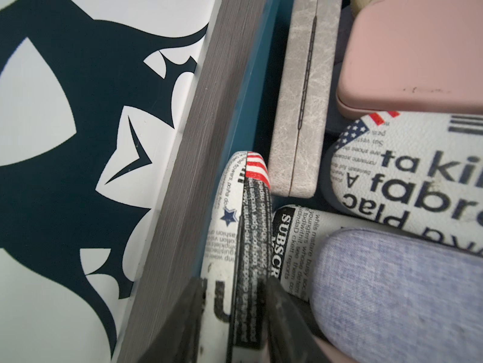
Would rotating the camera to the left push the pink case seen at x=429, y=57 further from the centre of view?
yes
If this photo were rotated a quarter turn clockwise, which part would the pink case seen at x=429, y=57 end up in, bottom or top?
bottom
